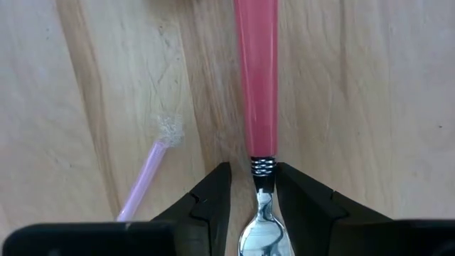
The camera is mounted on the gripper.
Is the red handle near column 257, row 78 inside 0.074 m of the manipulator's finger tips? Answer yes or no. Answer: Yes
